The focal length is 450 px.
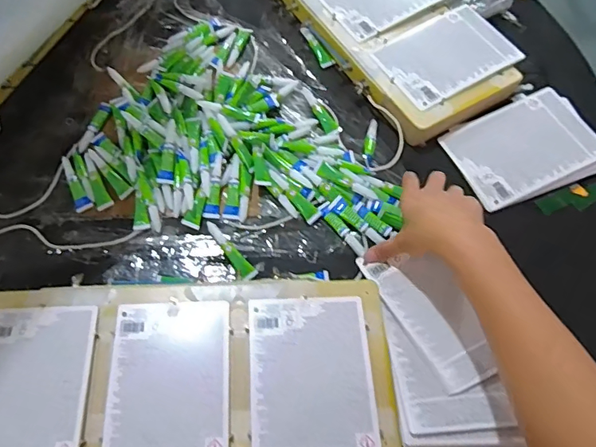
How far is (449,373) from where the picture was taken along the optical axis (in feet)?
1.422

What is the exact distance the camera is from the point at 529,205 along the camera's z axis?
57.3 cm

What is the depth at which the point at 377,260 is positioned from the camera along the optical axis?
1.678 ft

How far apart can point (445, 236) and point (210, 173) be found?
0.910ft

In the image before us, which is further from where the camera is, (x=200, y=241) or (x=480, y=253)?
(x=200, y=241)

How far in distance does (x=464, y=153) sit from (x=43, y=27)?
0.526 metres

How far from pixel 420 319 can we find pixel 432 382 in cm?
6.2

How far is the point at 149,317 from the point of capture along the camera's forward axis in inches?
17.73

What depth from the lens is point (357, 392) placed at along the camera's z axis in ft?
1.413

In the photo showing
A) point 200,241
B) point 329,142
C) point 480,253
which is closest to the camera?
point 480,253

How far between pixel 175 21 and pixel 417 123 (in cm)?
39.5

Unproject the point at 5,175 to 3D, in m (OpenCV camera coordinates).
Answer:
(-0.373, -0.061, 0.540)

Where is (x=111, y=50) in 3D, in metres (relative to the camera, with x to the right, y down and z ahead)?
(-0.277, -0.258, 0.643)

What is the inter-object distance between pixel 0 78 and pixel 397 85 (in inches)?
18.49

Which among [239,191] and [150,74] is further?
[150,74]

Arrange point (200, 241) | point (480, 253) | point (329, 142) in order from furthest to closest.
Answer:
point (329, 142)
point (200, 241)
point (480, 253)

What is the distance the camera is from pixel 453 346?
44.7 cm

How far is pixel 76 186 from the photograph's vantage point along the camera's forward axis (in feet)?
1.763

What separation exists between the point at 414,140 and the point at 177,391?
415 mm

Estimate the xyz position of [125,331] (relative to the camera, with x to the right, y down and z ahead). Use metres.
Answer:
(-0.174, 0.108, 0.441)

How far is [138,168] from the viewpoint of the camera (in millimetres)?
539

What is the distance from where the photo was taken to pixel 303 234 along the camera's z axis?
1.775 feet

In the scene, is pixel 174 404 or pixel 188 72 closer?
pixel 174 404
